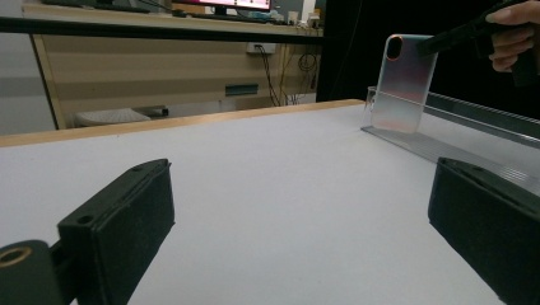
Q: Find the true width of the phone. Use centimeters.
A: 7.6 cm.
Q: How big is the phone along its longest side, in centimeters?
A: 14.6 cm.
